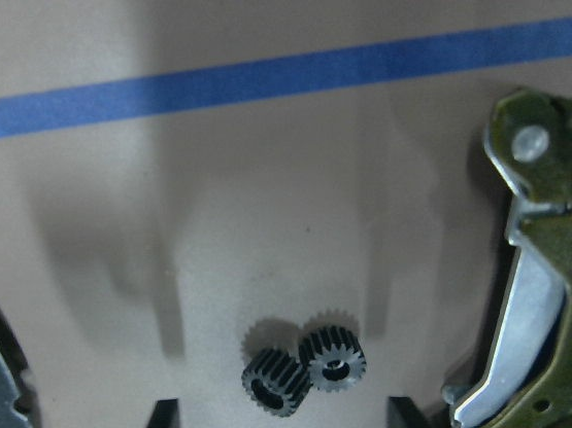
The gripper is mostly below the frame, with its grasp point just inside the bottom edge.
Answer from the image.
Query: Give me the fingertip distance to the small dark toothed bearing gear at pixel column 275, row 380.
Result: 1.4 centimeters
